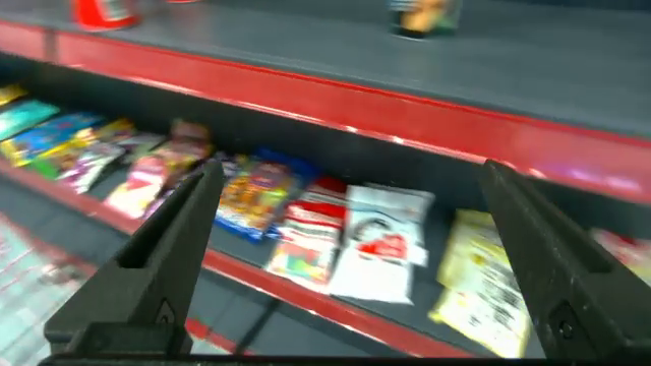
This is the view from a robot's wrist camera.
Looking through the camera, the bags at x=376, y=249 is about 623 millimetres away.
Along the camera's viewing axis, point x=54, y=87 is 1127 millimetres out.
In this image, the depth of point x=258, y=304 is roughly 1010 millimetres.
